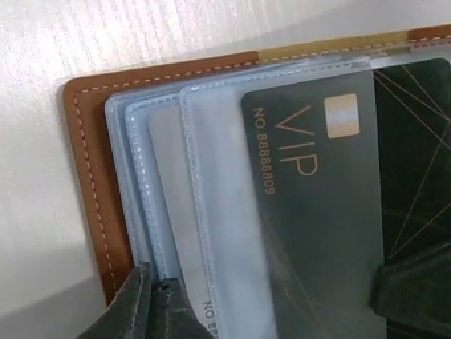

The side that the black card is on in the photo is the right.
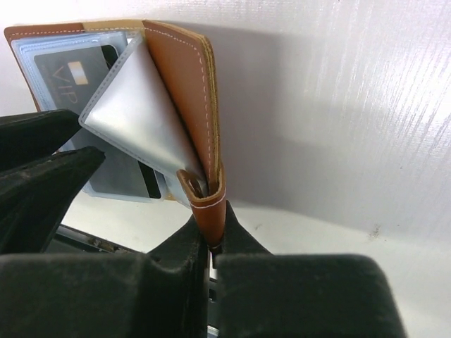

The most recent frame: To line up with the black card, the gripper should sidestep left.
